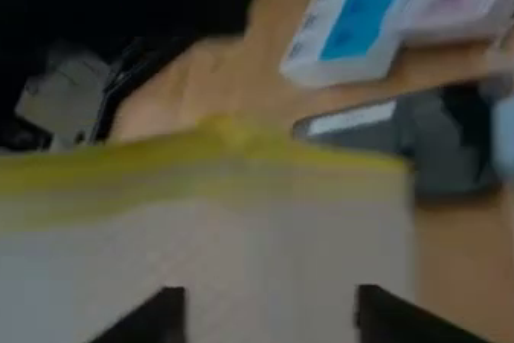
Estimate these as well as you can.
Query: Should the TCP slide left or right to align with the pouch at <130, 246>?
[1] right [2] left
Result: 2
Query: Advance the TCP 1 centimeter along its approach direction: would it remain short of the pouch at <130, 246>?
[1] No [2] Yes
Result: 2
